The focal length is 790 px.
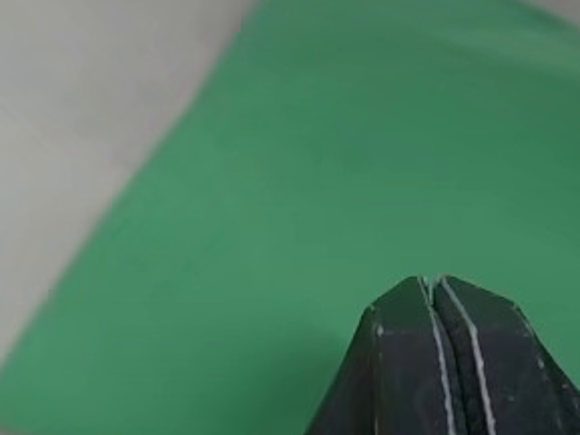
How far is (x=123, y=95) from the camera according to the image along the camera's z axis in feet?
0.561

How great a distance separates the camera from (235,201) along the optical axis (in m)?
0.151

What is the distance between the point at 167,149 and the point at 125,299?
1.44 inches

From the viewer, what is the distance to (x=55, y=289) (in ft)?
0.453

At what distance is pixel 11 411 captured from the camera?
124 millimetres

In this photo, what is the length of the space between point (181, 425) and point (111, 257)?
0.036 meters

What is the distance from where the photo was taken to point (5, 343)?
0.431ft

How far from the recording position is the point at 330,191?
152 millimetres

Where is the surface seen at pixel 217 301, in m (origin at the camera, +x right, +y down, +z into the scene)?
(-0.012, 0.014, 0.136)

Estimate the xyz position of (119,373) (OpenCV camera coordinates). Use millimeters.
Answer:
(-27, 25, 127)

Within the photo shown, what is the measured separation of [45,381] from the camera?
0.416 feet

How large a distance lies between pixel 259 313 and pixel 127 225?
31 millimetres

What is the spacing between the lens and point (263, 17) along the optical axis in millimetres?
189

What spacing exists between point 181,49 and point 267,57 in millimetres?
19

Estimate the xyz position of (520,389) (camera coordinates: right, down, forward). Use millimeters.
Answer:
(20, 15, 67)

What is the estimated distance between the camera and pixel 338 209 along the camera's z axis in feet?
0.490
